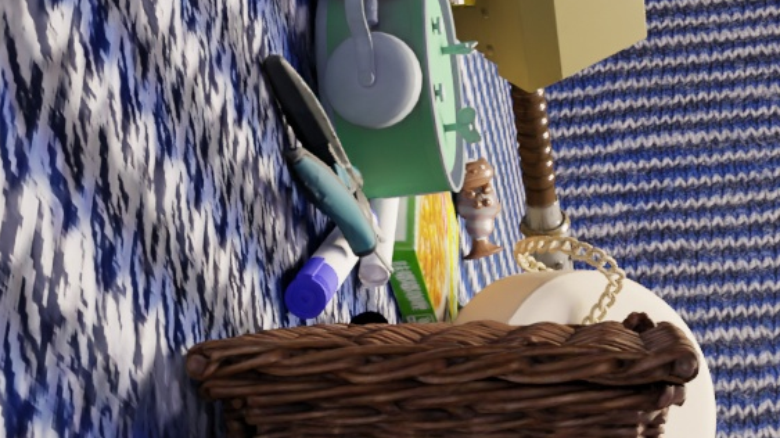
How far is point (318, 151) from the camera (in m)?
0.562
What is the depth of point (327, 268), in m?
0.594
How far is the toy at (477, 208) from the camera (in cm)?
117.5
